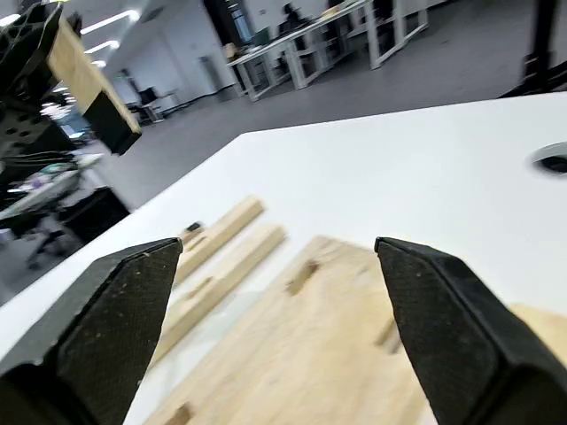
Prompt: Which is nearer to us in this shot, the point at (376,188) or the point at (83,71)?
Response: The point at (83,71)

Prompt: Which is nearer to us in this shot, the point at (326,161) or the point at (182,395)?
Response: The point at (182,395)

Prompt: Which is nearer to us in this shot, the point at (314,161) or the point at (303,324)?
Response: The point at (303,324)

Prompt: The point at (534,159) — depth?
Response: About 0.265 m

Prompt: Kindly provide the distance between the point at (303,324) and the point at (182,395).
Response: About 0.102 m

